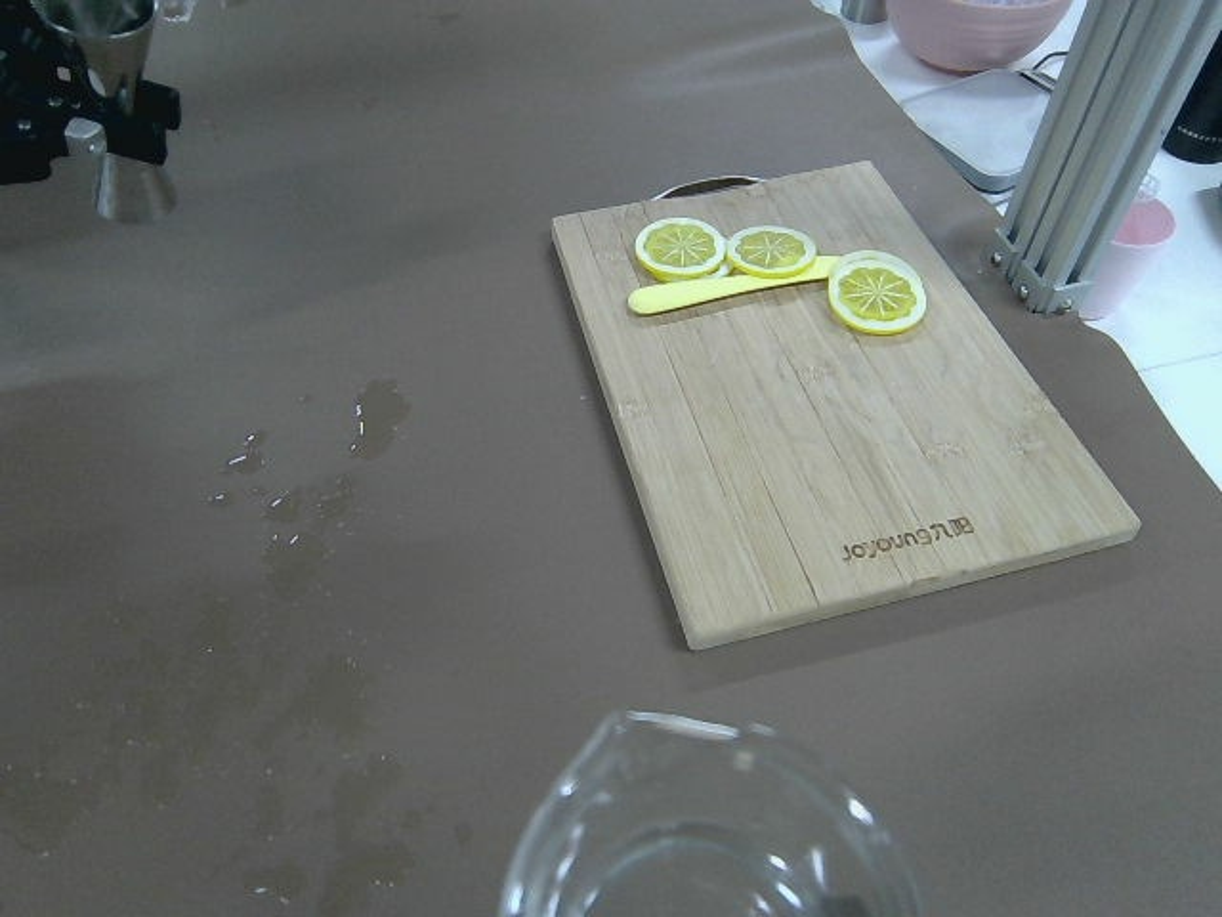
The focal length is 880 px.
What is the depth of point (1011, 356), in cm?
51.9
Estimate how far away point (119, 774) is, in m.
0.397
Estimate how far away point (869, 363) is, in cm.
51.7
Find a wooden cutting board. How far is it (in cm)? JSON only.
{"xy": [825, 469], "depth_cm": 47.1}
